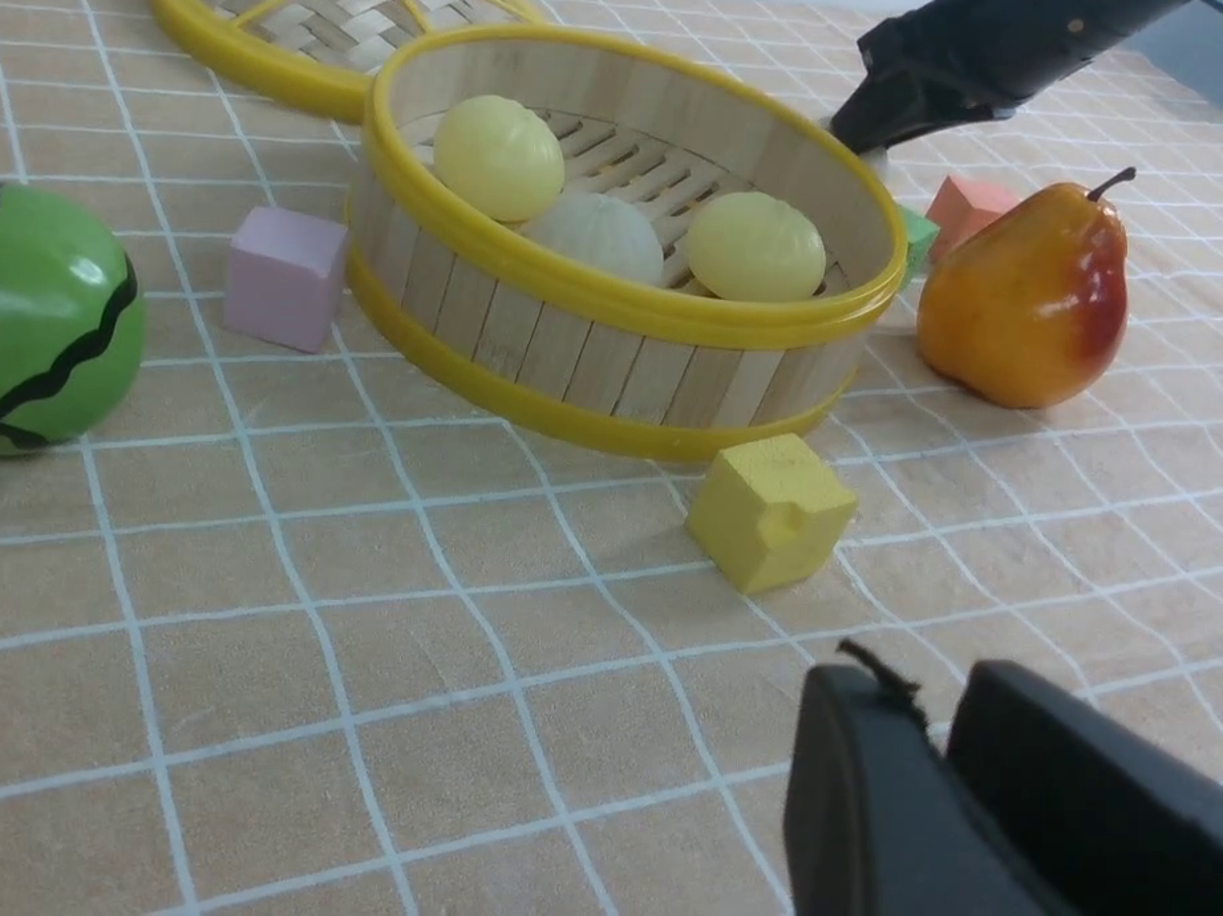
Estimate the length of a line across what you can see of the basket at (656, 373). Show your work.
Actual span ≈ 19.4 cm
Edge pixels: (362, 162), (869, 331)
Span in pixels = √((869 − 362)² + (331 − 162)²) = 534 px
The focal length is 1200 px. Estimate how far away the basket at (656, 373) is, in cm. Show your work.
Depth = focal length × actual span / span in pixels = 1200 × 19.4 / 534 = 43.6 cm
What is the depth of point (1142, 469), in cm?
51.9
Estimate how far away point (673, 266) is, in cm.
47.7
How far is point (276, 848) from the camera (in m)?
0.285
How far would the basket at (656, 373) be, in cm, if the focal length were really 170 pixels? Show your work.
Depth = focal length × actual span / span in pixels = 170 × 19.4 / 534 = 6.2 cm
